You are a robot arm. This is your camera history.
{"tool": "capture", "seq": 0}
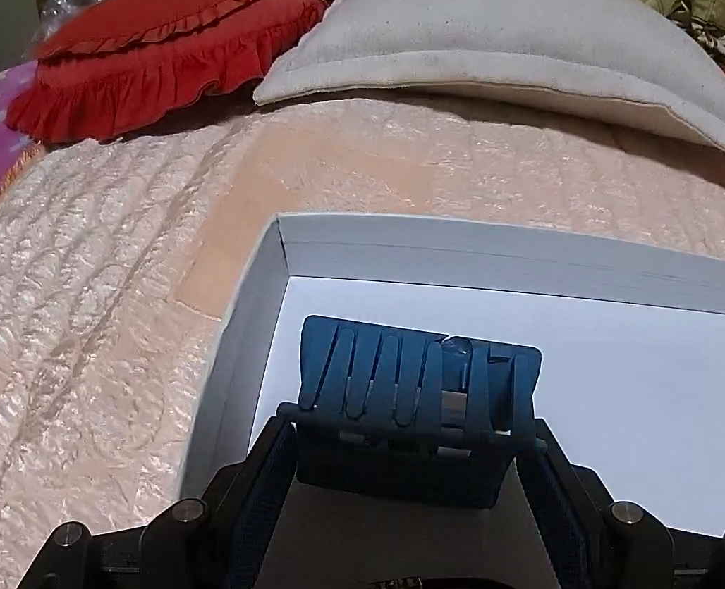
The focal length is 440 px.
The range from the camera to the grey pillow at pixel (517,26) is 23.6 cm.
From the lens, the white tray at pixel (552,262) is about 16.2 cm away.
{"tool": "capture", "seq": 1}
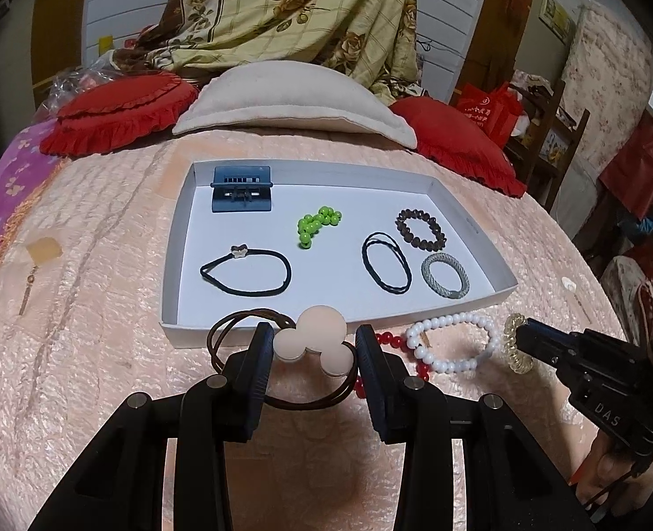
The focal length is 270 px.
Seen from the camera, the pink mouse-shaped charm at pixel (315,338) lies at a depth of 12.5 cm.
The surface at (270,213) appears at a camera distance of 26.9 cm.
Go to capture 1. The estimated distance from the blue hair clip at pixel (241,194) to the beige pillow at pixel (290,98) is 23.6 cm.
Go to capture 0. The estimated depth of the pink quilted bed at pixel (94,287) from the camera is 18.1 cm.
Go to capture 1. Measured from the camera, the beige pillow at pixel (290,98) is 37.7 cm away.
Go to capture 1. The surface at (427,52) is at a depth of 88.1 cm.
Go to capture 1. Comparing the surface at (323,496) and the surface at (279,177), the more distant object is the surface at (279,177).
